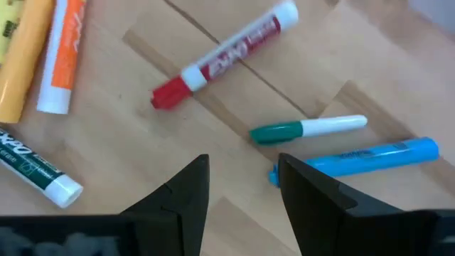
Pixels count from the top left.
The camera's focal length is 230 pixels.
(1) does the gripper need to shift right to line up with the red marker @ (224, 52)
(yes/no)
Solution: no
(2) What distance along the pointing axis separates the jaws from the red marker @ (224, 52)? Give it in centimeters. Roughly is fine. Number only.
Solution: 8
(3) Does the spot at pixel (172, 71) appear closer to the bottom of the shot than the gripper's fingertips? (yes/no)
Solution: no
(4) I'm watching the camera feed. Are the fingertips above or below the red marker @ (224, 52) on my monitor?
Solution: below
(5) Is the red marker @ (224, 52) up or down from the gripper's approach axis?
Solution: up
